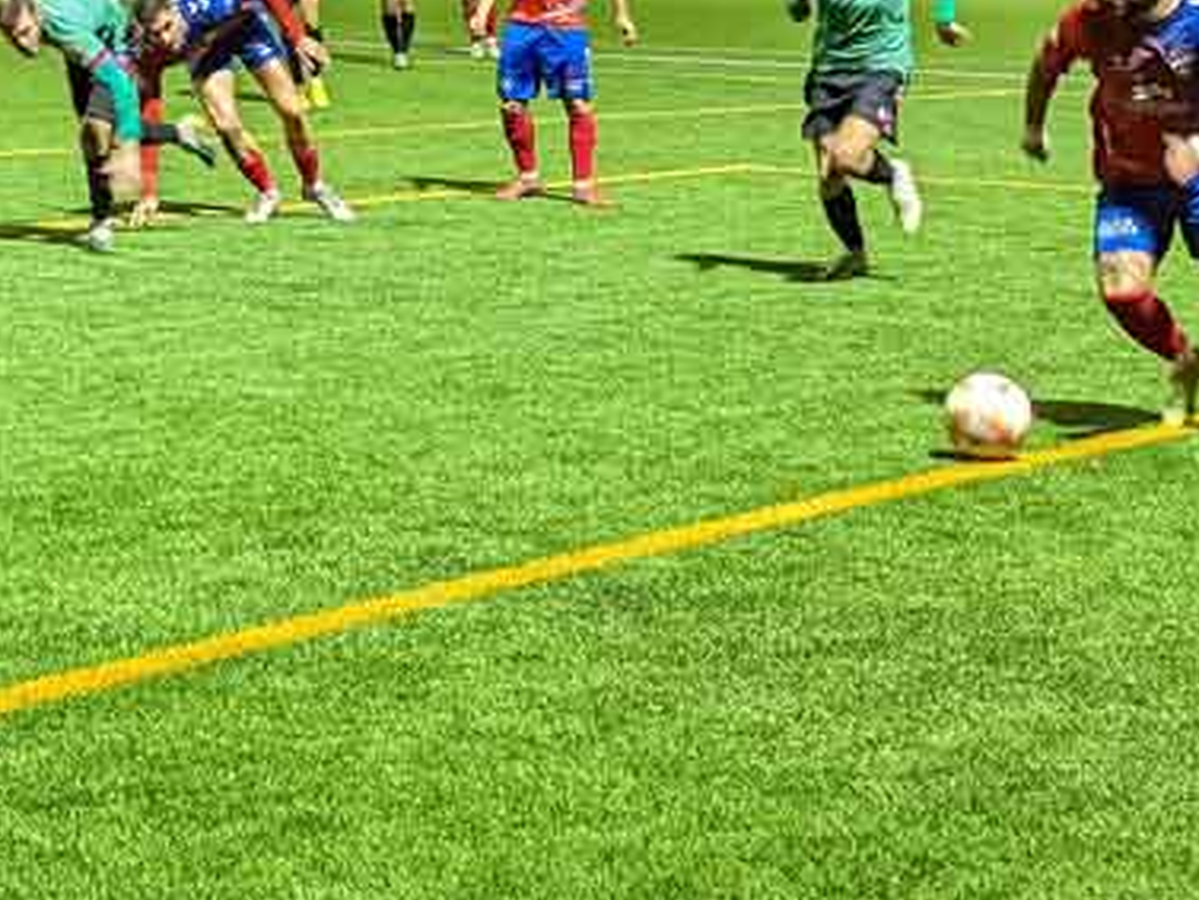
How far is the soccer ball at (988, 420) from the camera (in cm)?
926.6
